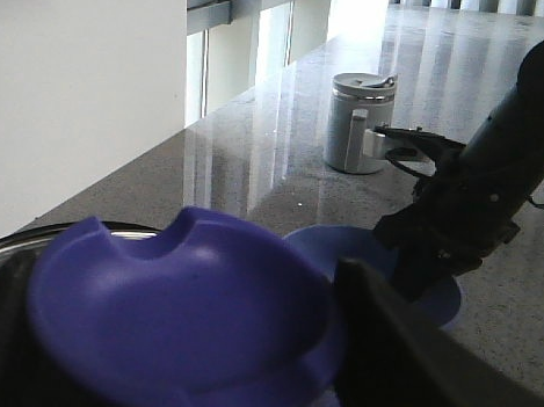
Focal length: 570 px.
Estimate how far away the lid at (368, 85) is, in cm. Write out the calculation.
Physical size ≈ 8.1 cm
Edge pixels: (333, 85), (396, 85)
Size in the image = 396 - 333 = 63 px
Distance from the camera = focal length × physical size / size in the image = 570 × 8.1 / 63 = 73.3 cm
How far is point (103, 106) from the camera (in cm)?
72.5
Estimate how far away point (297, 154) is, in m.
0.850
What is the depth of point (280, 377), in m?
0.087
